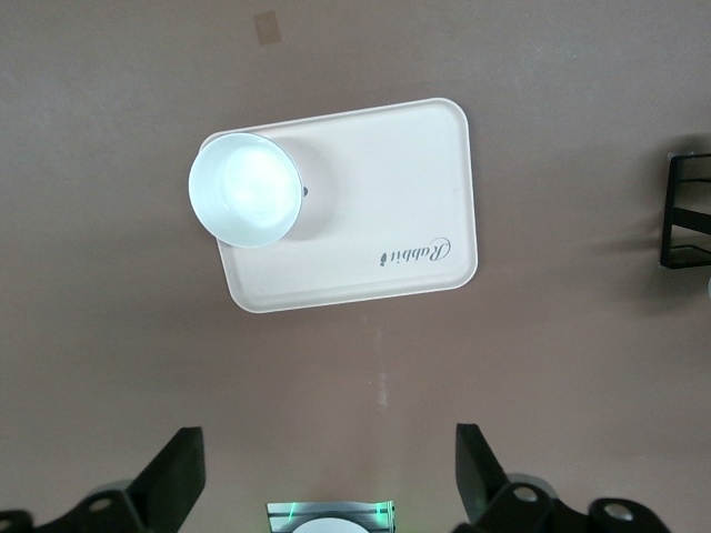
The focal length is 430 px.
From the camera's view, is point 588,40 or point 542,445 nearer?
point 588,40

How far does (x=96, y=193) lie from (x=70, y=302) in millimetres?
155

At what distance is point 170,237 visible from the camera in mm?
531

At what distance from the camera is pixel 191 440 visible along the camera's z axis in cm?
14.0

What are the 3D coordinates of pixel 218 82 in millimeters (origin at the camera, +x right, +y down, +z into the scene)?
(-156, -210, 475)

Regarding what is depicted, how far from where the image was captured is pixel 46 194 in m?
0.521

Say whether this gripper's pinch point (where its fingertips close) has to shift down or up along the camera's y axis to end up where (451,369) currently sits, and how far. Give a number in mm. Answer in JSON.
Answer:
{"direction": "down", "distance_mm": 68}

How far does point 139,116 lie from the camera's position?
0.489m

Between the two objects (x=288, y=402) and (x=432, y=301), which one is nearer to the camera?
(x=432, y=301)

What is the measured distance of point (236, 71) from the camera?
47.2cm

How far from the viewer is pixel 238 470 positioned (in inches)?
25.02

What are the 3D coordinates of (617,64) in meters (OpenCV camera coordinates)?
(0.276, -0.221, 0.456)

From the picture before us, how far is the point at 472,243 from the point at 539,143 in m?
0.134

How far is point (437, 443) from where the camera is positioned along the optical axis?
60.8 cm

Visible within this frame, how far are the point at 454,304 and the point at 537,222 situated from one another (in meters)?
0.139

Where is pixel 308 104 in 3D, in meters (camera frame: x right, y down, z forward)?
(-0.057, -0.186, 0.479)

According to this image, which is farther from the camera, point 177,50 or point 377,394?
point 377,394

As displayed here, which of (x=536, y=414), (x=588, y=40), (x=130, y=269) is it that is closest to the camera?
(x=588, y=40)

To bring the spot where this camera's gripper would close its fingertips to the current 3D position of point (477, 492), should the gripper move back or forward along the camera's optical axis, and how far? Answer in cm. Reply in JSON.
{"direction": "back", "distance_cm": 4.3}

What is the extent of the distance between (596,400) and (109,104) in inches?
28.05

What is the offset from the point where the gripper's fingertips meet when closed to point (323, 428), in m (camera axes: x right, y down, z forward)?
(-0.039, 0.159, 0.443)

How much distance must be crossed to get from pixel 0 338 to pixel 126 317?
0.605 feet

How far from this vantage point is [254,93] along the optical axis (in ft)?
1.567

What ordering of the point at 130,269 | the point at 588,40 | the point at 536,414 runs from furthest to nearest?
the point at 536,414 > the point at 130,269 > the point at 588,40

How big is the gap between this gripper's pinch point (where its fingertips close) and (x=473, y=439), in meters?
0.056

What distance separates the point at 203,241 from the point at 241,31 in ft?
0.792

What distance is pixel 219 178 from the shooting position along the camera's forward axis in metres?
0.479
